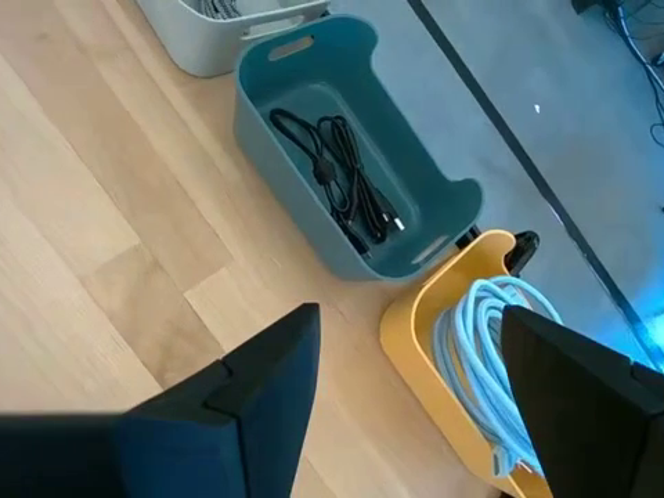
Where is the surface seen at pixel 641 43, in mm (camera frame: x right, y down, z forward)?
(1802, -1199, 2438)

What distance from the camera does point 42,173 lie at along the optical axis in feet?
1.07

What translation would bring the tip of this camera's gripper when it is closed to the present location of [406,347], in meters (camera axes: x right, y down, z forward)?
(0.036, 0.057, 0.229)

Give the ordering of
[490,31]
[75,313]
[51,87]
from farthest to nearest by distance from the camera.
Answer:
[490,31] > [51,87] > [75,313]

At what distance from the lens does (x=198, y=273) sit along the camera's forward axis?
1.141 ft

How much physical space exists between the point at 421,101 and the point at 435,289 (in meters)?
1.39

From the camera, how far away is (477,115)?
1.75 meters

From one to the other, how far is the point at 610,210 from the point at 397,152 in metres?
1.96

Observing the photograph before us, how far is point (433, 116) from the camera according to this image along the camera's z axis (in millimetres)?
1655

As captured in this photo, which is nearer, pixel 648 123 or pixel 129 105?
pixel 129 105

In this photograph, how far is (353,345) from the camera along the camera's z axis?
14.99 inches

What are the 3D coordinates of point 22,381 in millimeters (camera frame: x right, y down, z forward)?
(-188, 81, 291)

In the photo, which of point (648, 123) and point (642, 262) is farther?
point (648, 123)

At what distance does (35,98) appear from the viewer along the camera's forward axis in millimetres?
335

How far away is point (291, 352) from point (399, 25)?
186.7 centimetres

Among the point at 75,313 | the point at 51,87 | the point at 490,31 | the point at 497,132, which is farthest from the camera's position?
the point at 490,31

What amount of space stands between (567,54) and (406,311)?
2.34m

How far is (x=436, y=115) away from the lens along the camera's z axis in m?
1.66

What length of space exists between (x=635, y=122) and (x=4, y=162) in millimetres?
2701

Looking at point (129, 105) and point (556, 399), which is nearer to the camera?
point (556, 399)

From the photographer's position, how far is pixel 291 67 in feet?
1.25

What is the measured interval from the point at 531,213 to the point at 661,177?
1052mm

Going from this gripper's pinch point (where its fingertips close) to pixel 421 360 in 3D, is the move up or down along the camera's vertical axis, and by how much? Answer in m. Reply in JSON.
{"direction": "down", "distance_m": 0.062}

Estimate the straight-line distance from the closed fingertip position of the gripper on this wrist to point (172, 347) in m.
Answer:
0.26

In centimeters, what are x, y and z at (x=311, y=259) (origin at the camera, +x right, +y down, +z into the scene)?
(-1.6, 0.9, 38.6)

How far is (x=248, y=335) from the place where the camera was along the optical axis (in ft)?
1.15

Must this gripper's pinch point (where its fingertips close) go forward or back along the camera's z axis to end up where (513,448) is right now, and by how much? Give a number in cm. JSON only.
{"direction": "forward", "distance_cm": 18.1}
